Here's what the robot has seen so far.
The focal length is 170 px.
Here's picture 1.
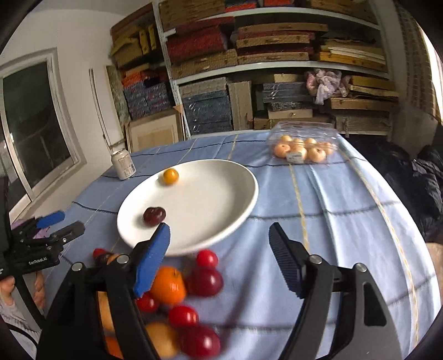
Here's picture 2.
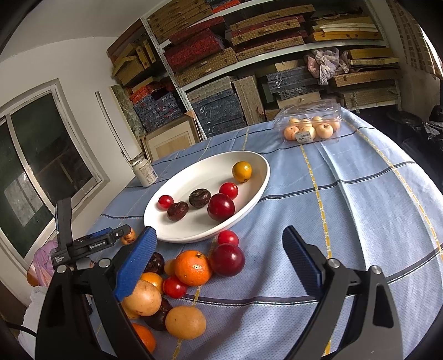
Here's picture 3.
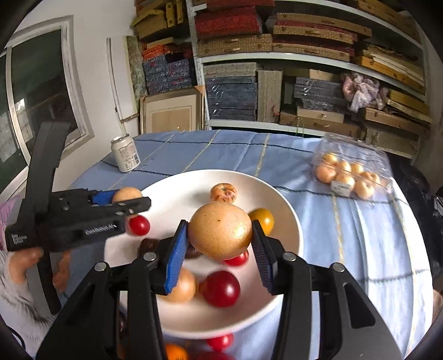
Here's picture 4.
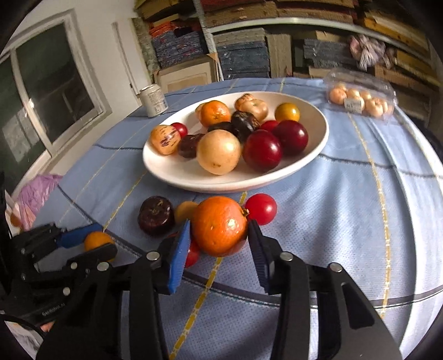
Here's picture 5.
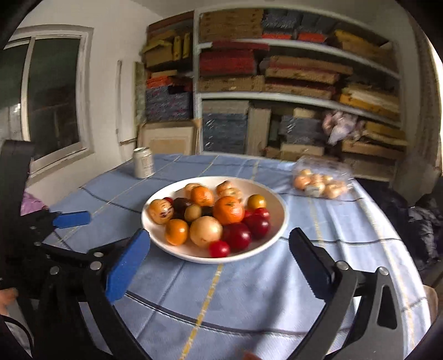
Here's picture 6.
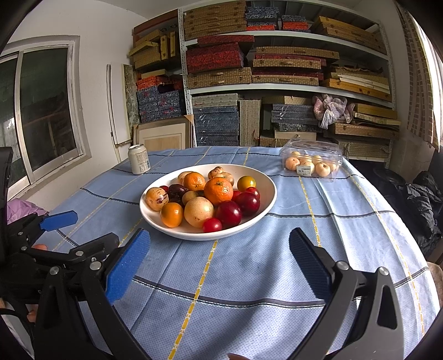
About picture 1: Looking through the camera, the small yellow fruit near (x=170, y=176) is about 36.4 centimetres away.
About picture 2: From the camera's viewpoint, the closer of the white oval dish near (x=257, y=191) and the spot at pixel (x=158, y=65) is the white oval dish near (x=257, y=191).
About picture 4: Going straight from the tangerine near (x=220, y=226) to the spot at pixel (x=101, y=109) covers 154.5 centimetres.
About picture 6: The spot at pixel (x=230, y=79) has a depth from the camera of 114.7 centimetres.
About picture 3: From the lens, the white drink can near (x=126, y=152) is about 37.5 centimetres away.
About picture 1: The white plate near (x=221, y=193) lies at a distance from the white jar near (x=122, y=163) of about 34.2 centimetres.
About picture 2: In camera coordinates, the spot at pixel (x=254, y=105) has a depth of 124.4 centimetres.
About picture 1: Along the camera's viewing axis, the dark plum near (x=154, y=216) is 26.4 centimetres out.
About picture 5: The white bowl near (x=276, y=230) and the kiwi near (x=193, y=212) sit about 13.0 centimetres from each other.
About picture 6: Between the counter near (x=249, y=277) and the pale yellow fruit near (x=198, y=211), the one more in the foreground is the counter.
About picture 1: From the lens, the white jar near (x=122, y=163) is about 46.1 centimetres away.
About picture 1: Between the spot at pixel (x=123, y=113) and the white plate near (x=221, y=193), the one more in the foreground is the white plate near (x=221, y=193).
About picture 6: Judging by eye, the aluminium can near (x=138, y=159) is 48.9 centimetres from the camera.
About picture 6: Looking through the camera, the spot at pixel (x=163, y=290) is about 17.0 centimetres away.
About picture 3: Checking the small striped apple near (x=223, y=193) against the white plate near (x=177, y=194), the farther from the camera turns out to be the white plate.
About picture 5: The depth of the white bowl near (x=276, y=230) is 24.0 centimetres.
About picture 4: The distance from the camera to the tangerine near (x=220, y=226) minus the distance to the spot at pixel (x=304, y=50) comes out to -67.2 centimetres.
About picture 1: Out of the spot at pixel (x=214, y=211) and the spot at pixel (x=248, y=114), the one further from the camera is the spot at pixel (x=248, y=114).
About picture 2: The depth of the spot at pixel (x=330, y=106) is 30.0 centimetres.
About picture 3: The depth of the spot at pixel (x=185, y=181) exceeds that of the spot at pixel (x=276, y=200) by 6.5 centimetres.
